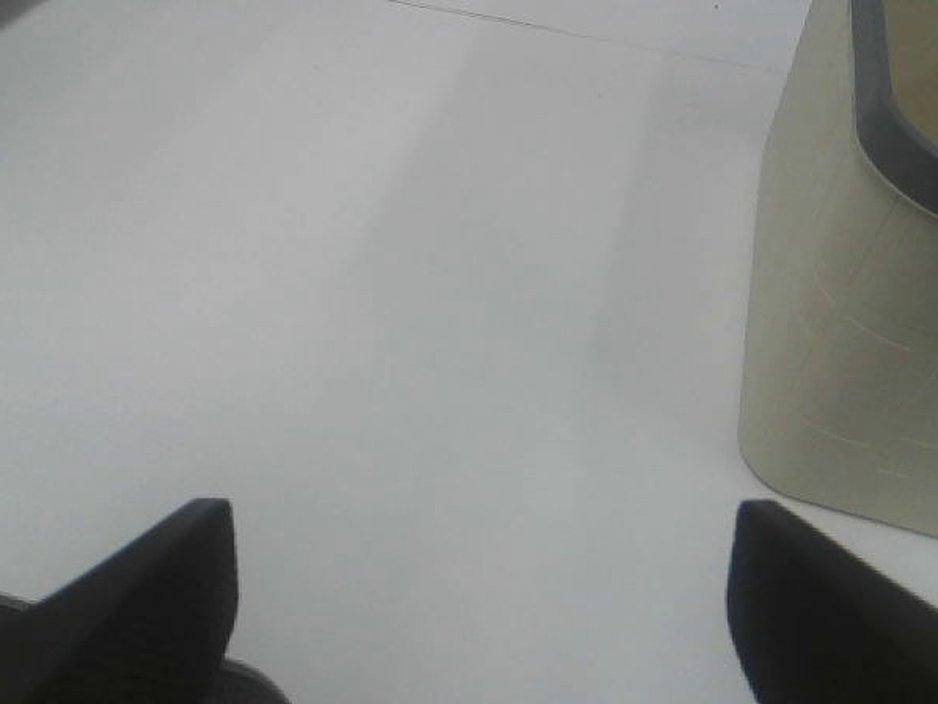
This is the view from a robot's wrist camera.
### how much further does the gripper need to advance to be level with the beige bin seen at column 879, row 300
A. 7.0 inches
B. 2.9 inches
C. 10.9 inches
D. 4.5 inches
A

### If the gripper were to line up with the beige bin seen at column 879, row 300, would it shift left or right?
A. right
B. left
A

